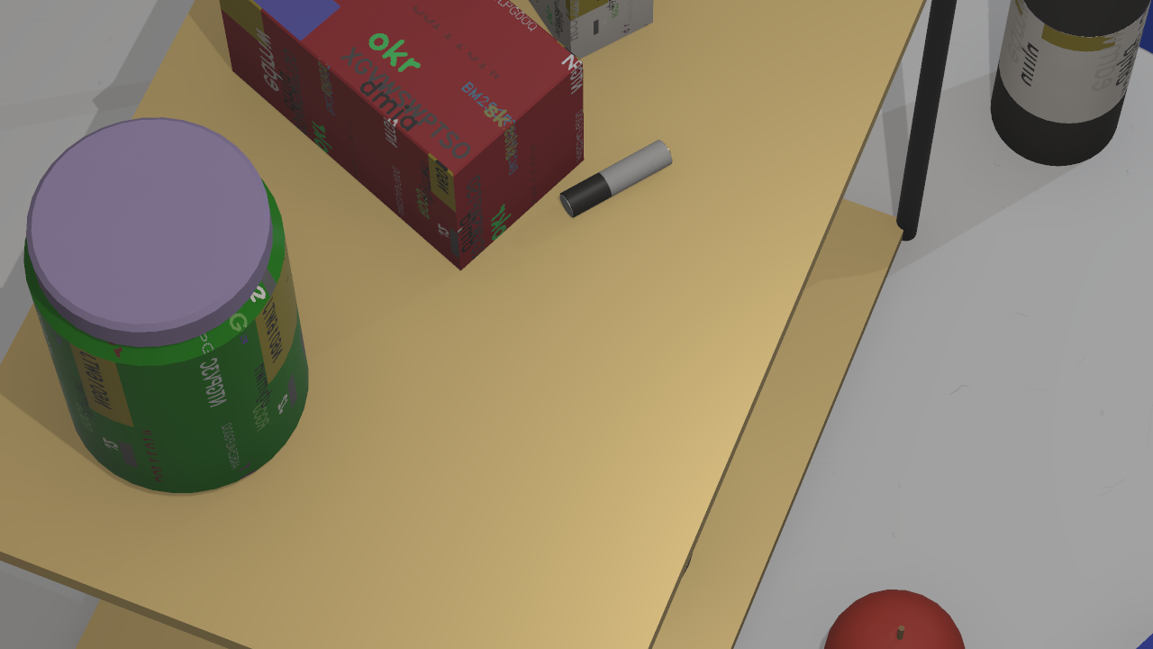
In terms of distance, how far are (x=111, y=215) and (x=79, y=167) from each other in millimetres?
22

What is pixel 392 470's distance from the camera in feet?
4.084

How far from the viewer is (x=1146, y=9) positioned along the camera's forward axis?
1.501 meters

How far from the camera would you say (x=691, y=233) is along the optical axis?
1287 mm

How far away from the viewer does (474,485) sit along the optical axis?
48.90 inches

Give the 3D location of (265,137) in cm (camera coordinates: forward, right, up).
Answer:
(130.7, -11.8, 7.1)

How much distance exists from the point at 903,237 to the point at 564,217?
1.069ft

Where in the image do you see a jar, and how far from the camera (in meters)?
(167, 304), 1.129 meters

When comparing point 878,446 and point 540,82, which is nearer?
point 540,82

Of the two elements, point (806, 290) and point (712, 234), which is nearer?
point (712, 234)

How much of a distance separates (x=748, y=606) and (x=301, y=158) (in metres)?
0.318

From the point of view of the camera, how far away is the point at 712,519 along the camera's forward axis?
59.37 inches

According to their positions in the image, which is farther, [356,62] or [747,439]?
[747,439]

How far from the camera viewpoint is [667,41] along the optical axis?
1.325 metres

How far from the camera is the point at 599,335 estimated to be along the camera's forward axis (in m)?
1.269

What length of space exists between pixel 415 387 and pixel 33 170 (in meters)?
0.403

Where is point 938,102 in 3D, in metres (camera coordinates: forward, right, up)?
(1.471, 0.155, 0.095)

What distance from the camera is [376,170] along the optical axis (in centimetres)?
127.4
